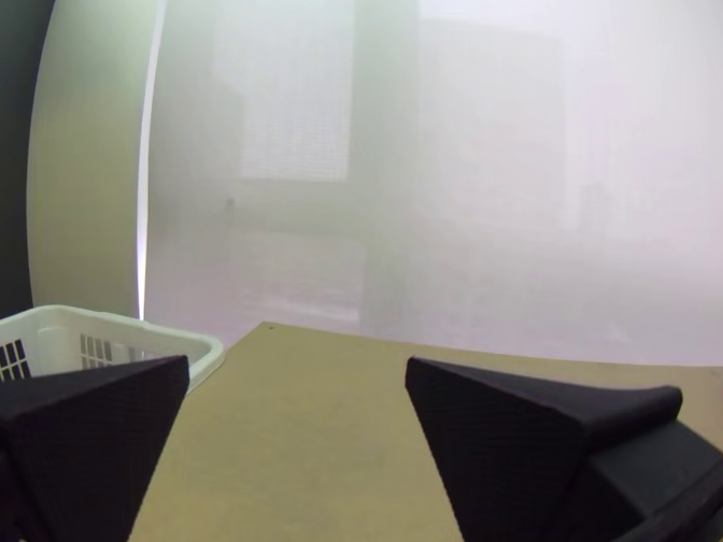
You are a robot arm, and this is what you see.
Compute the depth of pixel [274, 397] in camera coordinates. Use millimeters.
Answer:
335 millimeters
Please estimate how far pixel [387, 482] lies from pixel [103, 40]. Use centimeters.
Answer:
111.0 centimeters
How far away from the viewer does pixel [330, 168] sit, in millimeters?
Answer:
656 millimeters
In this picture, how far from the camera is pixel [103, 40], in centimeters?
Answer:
66.1 centimeters
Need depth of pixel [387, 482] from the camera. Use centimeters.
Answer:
24.2 centimeters
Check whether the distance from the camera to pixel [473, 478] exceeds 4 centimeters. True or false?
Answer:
true
